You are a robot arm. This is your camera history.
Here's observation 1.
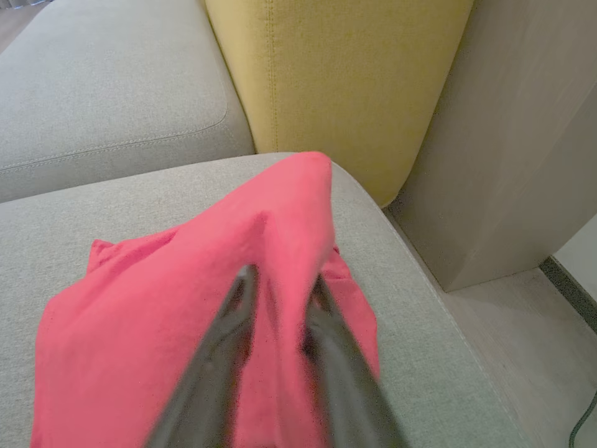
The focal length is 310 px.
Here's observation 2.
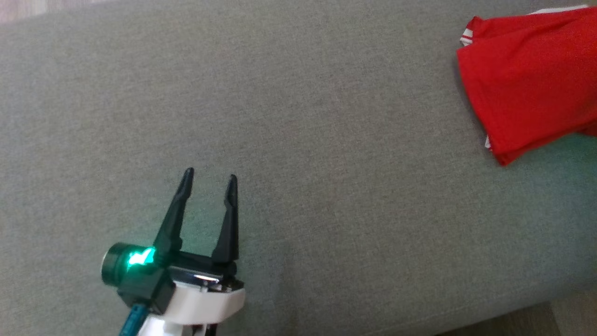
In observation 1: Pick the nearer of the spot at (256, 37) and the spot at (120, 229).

It's the spot at (120, 229).

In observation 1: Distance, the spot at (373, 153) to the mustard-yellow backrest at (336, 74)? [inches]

Around 6.4 inches.

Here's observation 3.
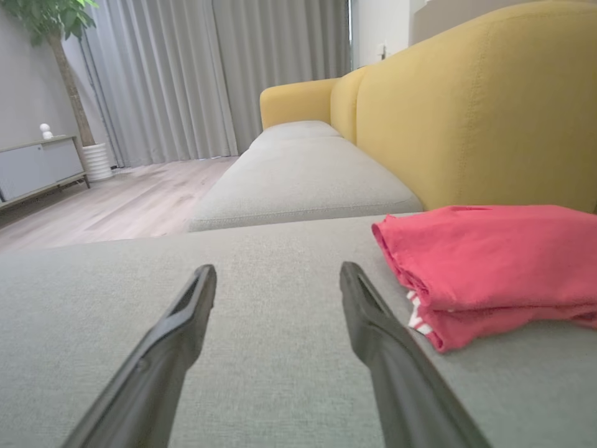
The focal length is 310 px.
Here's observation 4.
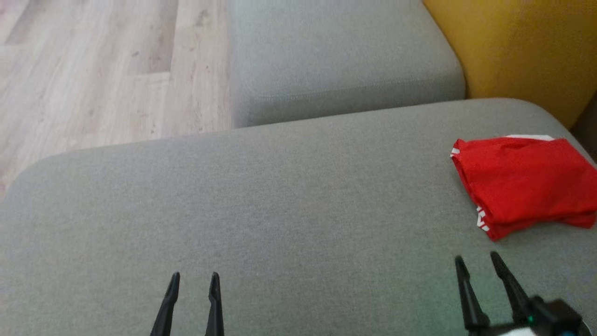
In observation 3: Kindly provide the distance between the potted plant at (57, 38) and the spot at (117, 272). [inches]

approx 142.0 inches

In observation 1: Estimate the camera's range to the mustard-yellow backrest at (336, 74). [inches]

The depth is 17.2 inches.

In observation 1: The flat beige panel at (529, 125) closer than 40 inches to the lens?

yes

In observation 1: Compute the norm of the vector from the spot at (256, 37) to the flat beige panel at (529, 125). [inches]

About 14.7 inches apart.

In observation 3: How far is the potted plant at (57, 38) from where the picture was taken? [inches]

Somewhere near 107.8 inches.

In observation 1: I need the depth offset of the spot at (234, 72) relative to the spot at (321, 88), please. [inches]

Around 5.3 inches deeper.

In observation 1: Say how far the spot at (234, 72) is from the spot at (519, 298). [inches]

Straight line: 30.3 inches.

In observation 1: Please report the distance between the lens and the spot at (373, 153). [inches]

Its depth is about 21.9 inches.

